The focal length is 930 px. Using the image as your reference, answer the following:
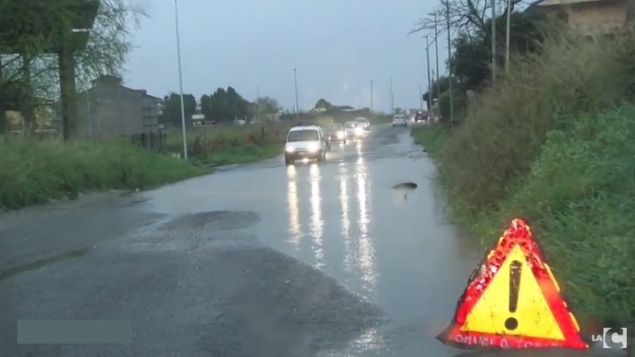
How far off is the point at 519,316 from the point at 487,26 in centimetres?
3573

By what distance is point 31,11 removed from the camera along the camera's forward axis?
26.3 m

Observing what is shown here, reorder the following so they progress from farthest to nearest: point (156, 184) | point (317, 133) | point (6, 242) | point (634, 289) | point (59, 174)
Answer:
point (317, 133)
point (156, 184)
point (59, 174)
point (6, 242)
point (634, 289)

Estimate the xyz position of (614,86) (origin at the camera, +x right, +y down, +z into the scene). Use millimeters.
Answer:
(3876, -1202, 12070)

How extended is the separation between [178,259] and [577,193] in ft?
16.9

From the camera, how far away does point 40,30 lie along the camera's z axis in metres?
26.9

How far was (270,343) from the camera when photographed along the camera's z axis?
24.0 feet

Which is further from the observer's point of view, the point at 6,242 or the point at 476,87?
the point at 476,87

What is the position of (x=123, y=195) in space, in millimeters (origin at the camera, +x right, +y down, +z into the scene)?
(-5181, 453, 24734)

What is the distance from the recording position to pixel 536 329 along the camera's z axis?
6.88 meters

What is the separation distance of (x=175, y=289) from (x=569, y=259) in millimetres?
4047

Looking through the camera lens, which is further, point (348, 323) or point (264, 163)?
point (264, 163)

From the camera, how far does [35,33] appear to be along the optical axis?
26.9 meters

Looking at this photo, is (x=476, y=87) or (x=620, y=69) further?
(x=476, y=87)

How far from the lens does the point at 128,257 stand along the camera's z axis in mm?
12305

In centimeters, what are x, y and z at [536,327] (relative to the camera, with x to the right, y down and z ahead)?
(163, 111, 688)

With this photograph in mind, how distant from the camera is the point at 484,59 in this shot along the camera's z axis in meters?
42.2

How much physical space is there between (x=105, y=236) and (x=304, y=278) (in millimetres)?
5692

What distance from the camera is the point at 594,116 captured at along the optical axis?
11.8 m

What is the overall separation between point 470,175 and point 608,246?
660cm

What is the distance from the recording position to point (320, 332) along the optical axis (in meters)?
7.63

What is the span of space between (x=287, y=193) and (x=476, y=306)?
14619mm

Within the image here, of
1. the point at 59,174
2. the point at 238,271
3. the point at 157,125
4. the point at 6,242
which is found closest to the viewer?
the point at 238,271
